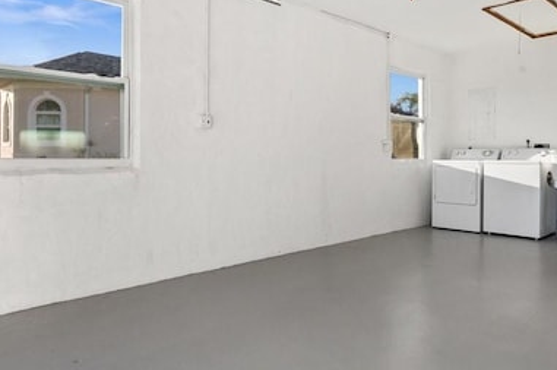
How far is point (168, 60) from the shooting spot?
3667mm

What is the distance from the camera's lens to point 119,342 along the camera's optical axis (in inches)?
102

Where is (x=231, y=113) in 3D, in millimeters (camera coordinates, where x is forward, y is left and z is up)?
(4073, 395, 646)

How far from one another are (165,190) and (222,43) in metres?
1.36

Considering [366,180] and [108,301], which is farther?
[366,180]

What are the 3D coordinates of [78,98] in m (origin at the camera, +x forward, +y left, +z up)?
(3.40, 1.38, 0.62)

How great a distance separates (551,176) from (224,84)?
3875 millimetres

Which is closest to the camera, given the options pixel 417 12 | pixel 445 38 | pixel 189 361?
pixel 189 361

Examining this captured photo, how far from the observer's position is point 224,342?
8.24ft

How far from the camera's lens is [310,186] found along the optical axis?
4.72 m

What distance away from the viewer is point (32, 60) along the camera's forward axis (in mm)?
3173

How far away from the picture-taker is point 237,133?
4121mm

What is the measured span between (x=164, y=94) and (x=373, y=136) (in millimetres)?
2629

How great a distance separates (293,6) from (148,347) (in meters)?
3.38

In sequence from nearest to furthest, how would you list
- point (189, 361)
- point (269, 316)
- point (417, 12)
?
point (189, 361) → point (269, 316) → point (417, 12)

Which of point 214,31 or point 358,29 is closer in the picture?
point 214,31

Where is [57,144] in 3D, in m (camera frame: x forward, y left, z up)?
(3.34, 1.48, 0.29)

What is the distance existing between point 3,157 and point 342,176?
3080 mm

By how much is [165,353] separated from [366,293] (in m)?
1.43

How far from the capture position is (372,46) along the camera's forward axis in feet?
17.4

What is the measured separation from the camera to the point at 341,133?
4983 millimetres

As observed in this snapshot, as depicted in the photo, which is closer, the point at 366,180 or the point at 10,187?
the point at 10,187

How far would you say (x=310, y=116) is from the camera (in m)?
4.69
